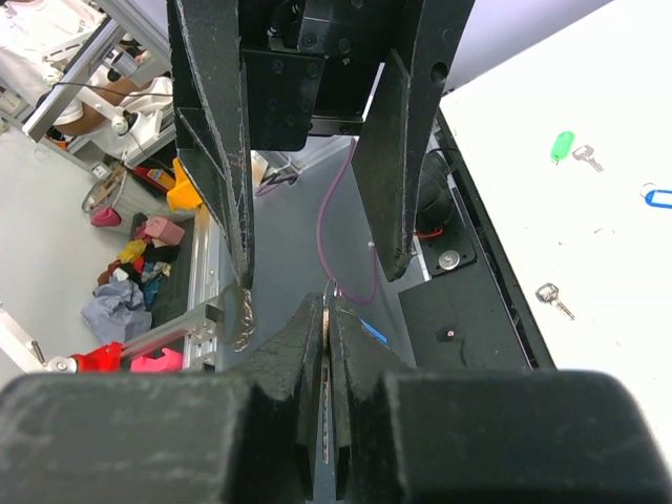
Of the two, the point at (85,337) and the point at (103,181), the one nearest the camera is the point at (85,337).
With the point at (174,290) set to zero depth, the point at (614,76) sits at -1.84 metres.
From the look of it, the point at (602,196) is 0.52 metres from the camera.
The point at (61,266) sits 2.33 metres from the camera.
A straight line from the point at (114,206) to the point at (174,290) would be 0.68 metres long.
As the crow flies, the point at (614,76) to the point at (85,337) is 2.57 metres.
